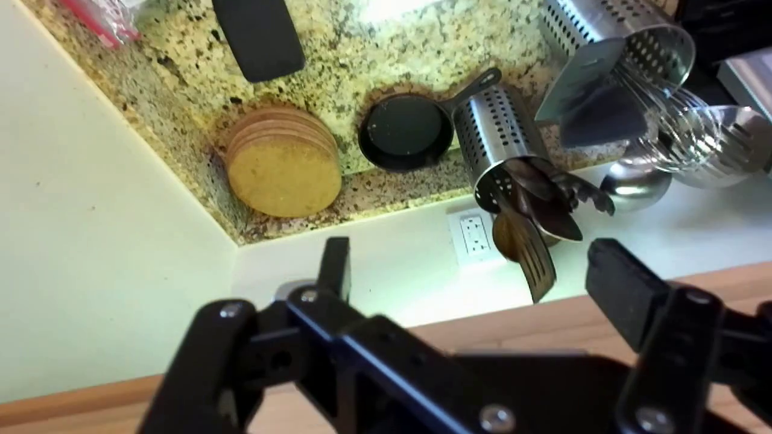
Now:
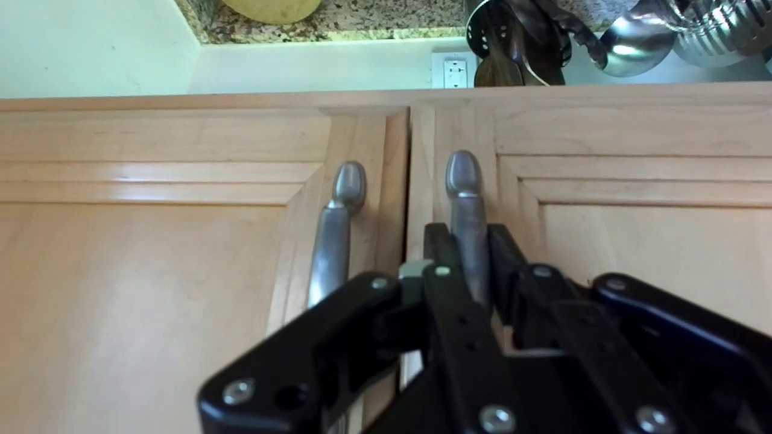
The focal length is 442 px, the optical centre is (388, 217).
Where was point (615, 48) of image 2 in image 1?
[617, 190]
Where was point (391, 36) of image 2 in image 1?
[406, 206]
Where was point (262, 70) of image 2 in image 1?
[296, 259]
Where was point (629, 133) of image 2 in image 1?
hidden
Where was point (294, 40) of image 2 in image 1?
[320, 227]
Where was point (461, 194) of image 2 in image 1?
out of view
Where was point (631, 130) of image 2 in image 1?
hidden
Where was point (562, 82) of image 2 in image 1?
[575, 229]
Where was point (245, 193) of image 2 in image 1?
out of view
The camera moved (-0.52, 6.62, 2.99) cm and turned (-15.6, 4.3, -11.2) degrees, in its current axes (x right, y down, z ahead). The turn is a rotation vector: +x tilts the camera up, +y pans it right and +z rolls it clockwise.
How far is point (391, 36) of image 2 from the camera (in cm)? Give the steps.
In image 1: (406, 206)
Lens distortion: small
Without the rotation = (406, 206) rotated by (15.6, -4.3, 11.2) degrees = (387, 83)
Shift in y = 83 - 36 = 47 px
Pixels from centre = 83 - 217 = -134 px
Depth = (focal length × move down - pixels from centre × move ahead) / shift = (442 × 6.62 - (-134) × 2.99) / 47 = (2926.04 - (-400.66)) / 47 = 3326.7 / 47 = 70.8 cm
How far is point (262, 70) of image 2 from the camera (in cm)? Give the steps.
In image 1: (296, 259)
Lens distortion: small
Without the rotation = (296, 259) rotated by (15.6, -4.3, 11.2) degrees = (264, 115)
Shift in y = 115 - 70 = 45 px
Pixels from centre = 115 - 217 = -102 px
Depth = (focal length × move down - pixels from centre × move ahead) / shift = (442 × 6.62 - (-102) × 2.99) / 45 = (2926.04 - (-304.98)) / 45 = 3231.02 / 45 = 71.8 cm
